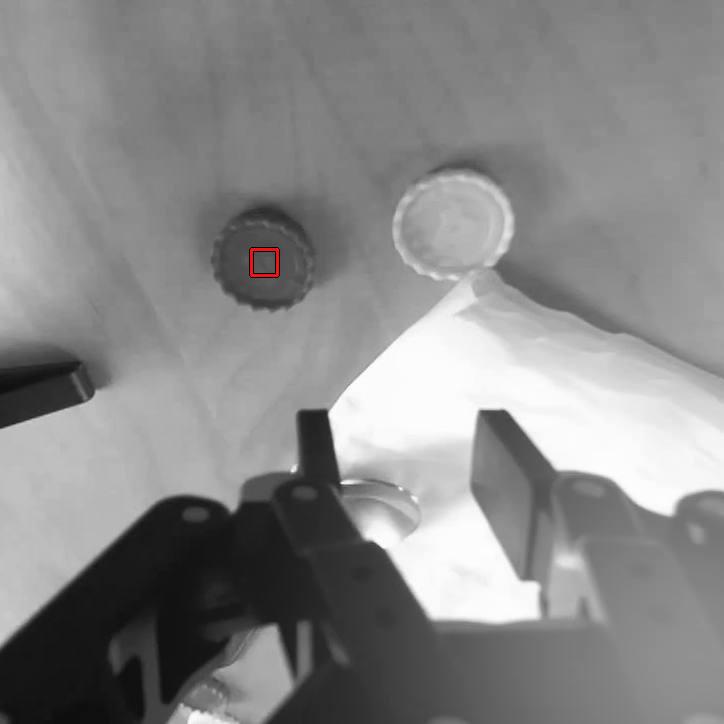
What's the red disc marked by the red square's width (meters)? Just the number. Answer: 0.03
